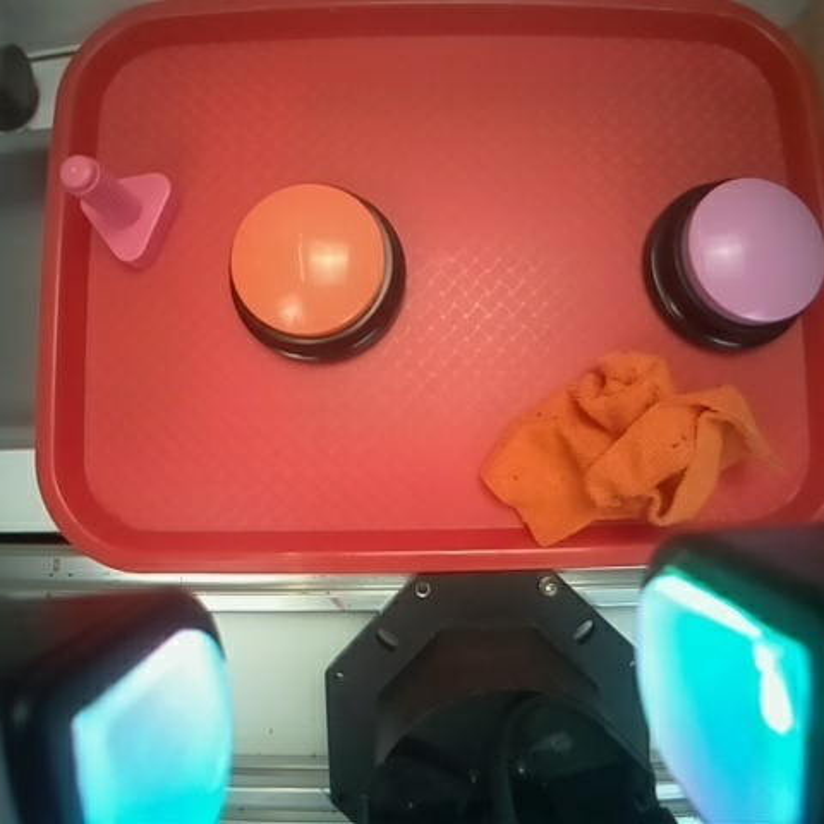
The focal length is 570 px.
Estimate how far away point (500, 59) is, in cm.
29.1
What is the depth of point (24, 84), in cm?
27.9
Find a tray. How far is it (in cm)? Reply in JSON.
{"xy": [263, 517], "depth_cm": 27.6}
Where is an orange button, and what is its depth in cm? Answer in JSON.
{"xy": [313, 261], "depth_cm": 25.7}
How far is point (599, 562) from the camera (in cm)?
26.5
